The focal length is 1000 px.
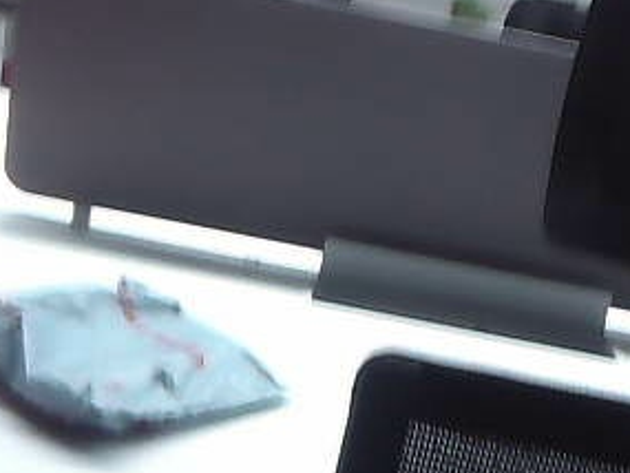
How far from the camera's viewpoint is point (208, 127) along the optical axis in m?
1.322

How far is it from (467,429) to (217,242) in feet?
3.099

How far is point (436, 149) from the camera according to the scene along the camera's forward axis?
50.00 inches

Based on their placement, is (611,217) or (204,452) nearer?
(611,217)

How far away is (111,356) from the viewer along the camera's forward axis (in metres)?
0.890

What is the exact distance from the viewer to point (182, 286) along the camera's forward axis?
122.0 centimetres

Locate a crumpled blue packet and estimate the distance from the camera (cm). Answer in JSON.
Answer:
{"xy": [120, 359], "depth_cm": 89.4}

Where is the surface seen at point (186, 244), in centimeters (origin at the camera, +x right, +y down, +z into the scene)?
(-17.4, 1.1, 138.5)

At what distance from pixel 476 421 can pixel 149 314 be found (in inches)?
22.44

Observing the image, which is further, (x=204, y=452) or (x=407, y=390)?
(x=204, y=452)

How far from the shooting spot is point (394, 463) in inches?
19.89

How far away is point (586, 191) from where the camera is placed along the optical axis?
1.613 ft

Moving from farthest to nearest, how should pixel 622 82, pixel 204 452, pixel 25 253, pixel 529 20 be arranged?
pixel 529 20 → pixel 25 253 → pixel 204 452 → pixel 622 82

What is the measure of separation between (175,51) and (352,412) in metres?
0.883

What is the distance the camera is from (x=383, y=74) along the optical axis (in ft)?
4.111

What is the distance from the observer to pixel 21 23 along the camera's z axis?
1.336 metres

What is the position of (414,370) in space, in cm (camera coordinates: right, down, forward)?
(4.8, 6.5, 48.4)

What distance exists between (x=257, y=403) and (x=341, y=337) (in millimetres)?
227
